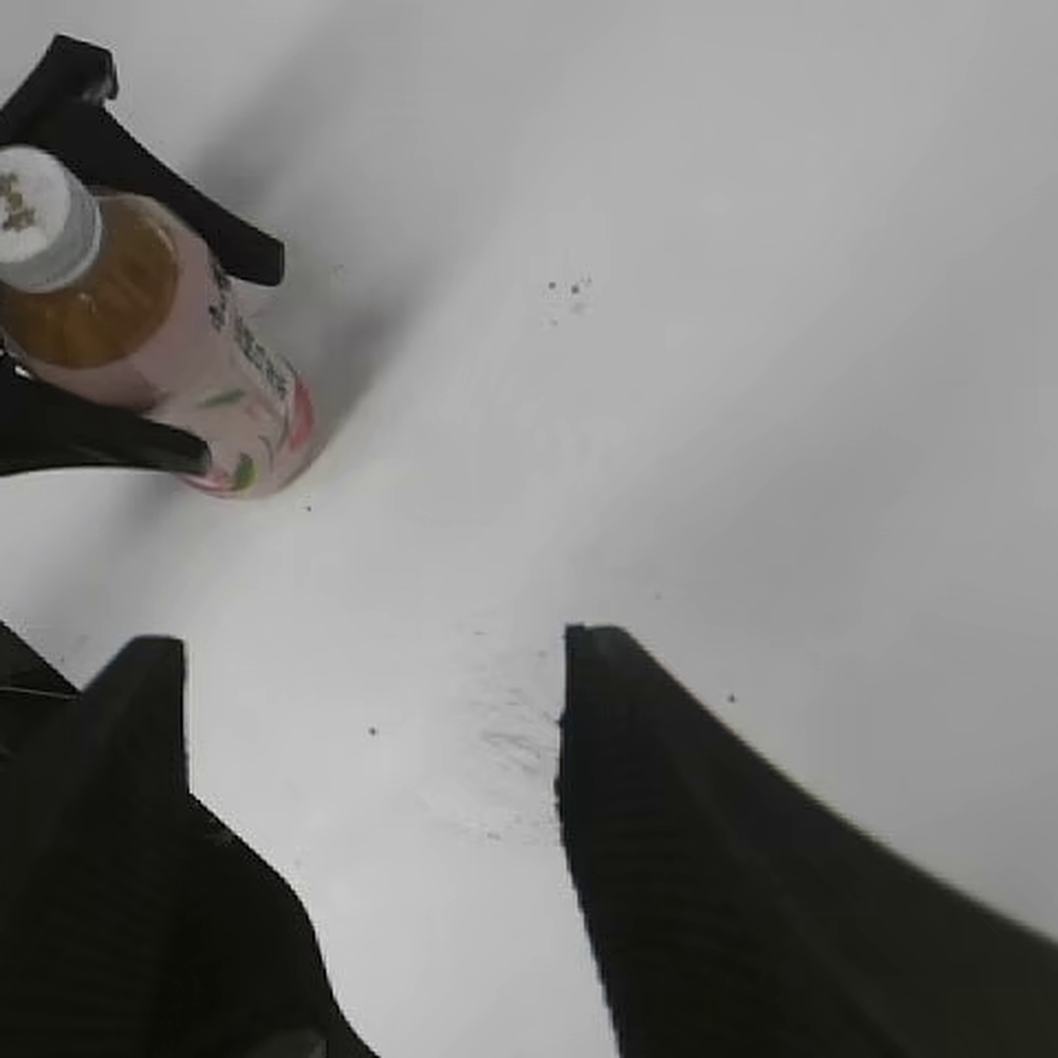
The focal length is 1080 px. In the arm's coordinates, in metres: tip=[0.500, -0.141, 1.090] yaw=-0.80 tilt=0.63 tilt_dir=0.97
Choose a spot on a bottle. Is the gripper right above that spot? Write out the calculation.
Bottle: at (153, 331)
Going straight down, the gripper lands at: (476, 701)
Error right in the image ~ -0.077 m
Error up in the image ~ 0.097 m
Image right, in the arm's axes = (cos(yaw), sin(yaw)) = (cos(-0.80), sin(-0.80)) = (0.697, -0.717)
Image up, in the arm's axes = (-sin(yaw), cos(yaw)) = (0.717, 0.697)
Move = error right * image right + error up * image up = -0.077 * (0.697, -0.717) + 0.097 * (0.717, 0.697) = (0.016, 0.123) m
New position = tip + move = (0.500, -0.141) + (0.016, 0.123) = (0.516, -0.018) m
Distance to move = sqrt(0.016**2 + 0.123**2) = 0.124 m
Lined up (within 0.02 m)? 0.124 >= 0.02, so no
